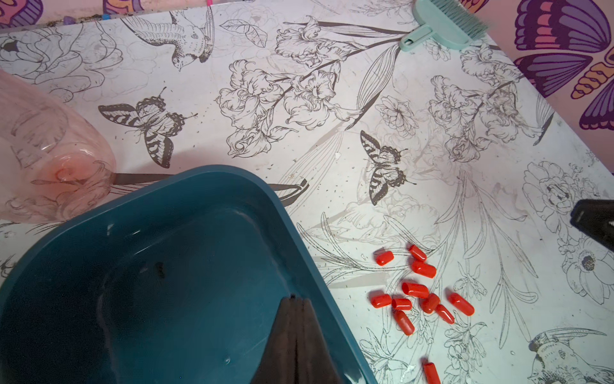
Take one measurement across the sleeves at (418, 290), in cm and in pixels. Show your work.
Actual size ≈ 2.6 cm
Edges: (402, 287), (429, 293)
Size in pixels = √((429 − 402)² + (293 − 287)²) = 28 px
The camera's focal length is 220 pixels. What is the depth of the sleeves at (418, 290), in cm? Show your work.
Distance from the camera = focal length × actual size / size in pixels = 220 × 2.6 / 28 = 20.4 cm
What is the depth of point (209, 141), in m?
0.23
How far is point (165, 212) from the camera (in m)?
0.17
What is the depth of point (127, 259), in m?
0.18
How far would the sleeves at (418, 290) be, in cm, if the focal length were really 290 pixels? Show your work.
Distance from the camera = focal length × actual size / size in pixels = 290 × 2.6 / 28 = 26.9 cm
